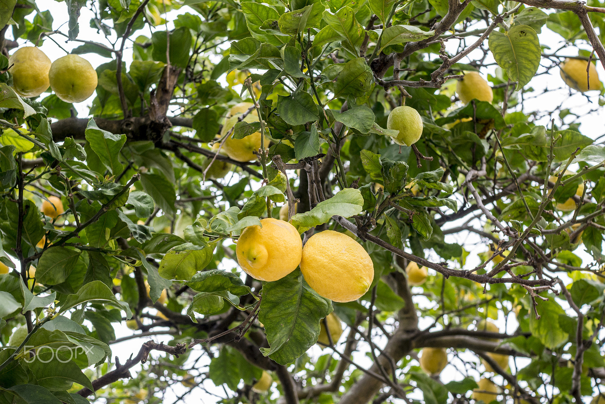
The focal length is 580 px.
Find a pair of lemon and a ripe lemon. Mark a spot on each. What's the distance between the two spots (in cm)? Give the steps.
Pair of lemon: at (314, 260), depth ≈ 59.3 cm
Ripe lemon: at (336, 266), depth ≈ 58.7 cm
Difference in the image plane ≈ 2.3 cm
Depth difference = 59.3 − 58.7 = 0.6 cm
Distance = √(difference in the image plane² + depth difference²) = √(2.3² + 0.6²) = 2.4 cm
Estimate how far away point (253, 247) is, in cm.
55.2
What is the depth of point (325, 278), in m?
0.59
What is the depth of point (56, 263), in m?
0.84
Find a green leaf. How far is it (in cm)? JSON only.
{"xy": [291, 317], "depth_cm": 64.3}
